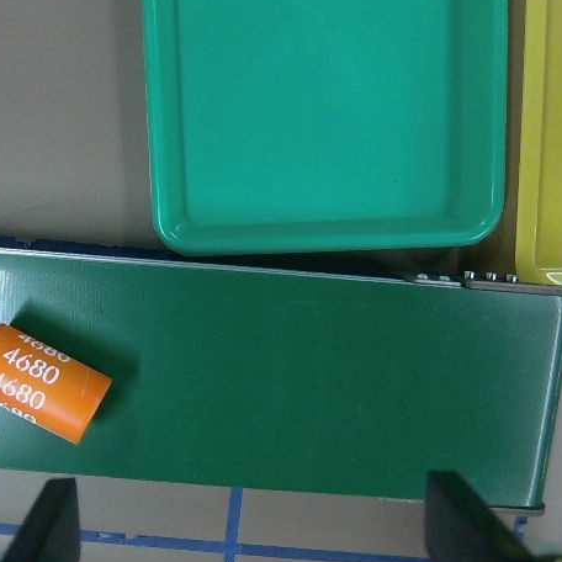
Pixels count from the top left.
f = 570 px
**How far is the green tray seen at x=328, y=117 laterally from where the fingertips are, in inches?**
I'd say 3.1 in right.

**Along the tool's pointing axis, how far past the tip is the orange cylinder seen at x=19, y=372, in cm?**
The orange cylinder seen at x=19, y=372: 20.2 cm.

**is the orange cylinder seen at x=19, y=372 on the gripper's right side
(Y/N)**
N

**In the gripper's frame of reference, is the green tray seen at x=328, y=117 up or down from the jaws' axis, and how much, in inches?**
It's 5.8 in up.

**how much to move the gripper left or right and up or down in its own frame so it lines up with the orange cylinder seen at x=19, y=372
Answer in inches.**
Go 5.2 in left and 0.9 in down.

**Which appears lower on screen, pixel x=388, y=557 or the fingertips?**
In the 2D image, pixel x=388, y=557 appears lower than the fingertips.

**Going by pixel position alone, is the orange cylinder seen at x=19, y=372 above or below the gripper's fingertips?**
In the image, the orange cylinder seen at x=19, y=372 is above the gripper's fingertips.

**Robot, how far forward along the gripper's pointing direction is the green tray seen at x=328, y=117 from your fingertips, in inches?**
The green tray seen at x=328, y=117 is 11.1 in ahead.

